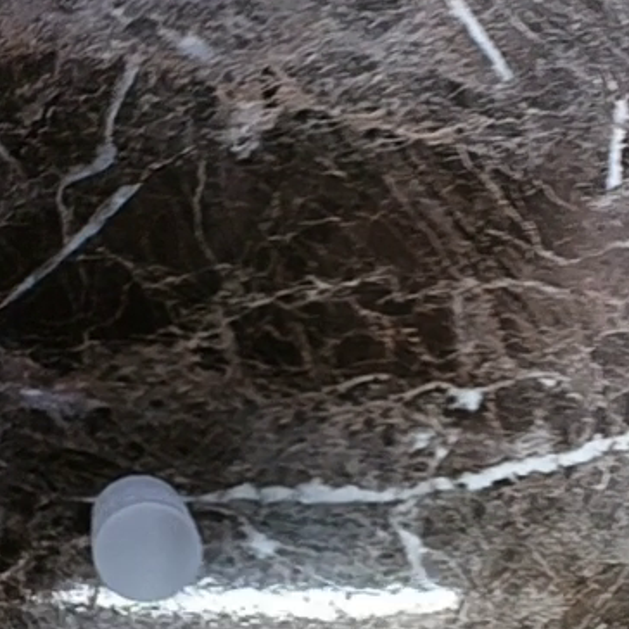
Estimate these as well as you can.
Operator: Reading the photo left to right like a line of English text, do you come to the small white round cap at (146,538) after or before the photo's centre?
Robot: before
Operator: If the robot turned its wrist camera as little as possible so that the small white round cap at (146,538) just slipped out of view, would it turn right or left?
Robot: right
